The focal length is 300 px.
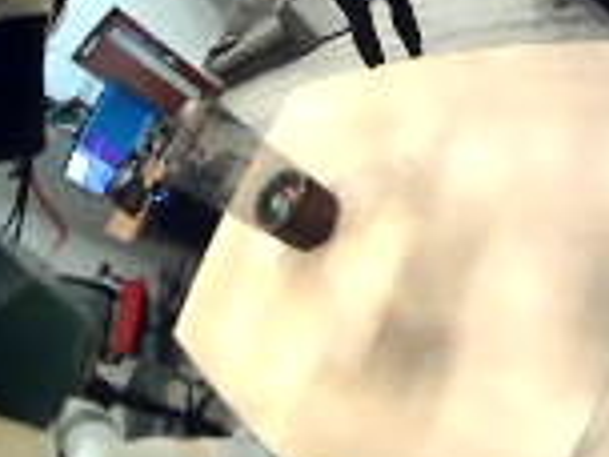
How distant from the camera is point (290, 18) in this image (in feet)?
8.08

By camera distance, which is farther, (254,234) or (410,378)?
(254,234)

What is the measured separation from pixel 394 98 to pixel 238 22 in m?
3.64

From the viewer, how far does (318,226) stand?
47.5 centimetres

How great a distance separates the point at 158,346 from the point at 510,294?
2433 millimetres

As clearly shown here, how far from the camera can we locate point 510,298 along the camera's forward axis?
267 mm

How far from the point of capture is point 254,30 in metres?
2.85

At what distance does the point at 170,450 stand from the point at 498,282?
0.51m

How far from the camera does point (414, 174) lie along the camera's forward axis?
0.42 meters

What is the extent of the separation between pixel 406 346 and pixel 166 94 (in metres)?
4.13

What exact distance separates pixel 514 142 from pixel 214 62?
3.68 metres

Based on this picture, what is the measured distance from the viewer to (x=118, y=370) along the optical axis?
5.679ft

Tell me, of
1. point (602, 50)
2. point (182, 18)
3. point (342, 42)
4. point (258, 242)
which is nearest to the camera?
point (602, 50)

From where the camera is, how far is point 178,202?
2306mm

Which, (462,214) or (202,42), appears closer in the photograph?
(462,214)

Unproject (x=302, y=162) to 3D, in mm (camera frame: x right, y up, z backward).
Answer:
(-7, 142, -642)

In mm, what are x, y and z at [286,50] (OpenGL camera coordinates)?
(-244, 1857, -2896)

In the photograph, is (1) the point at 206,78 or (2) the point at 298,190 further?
(1) the point at 206,78

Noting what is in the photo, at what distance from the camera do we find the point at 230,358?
0.55 metres

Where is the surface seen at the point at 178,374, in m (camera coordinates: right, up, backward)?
(-0.908, -0.999, -1.929)

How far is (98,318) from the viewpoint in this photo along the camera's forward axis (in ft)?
5.92

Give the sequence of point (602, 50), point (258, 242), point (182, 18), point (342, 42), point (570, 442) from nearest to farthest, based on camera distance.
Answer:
point (570, 442) < point (602, 50) < point (258, 242) < point (342, 42) < point (182, 18)

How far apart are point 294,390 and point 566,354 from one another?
360 millimetres
